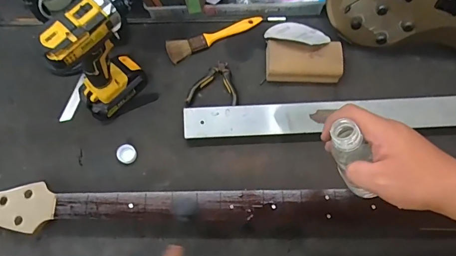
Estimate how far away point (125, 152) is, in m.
0.628
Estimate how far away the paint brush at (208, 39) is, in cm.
71.0
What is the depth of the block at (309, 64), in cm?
67.0
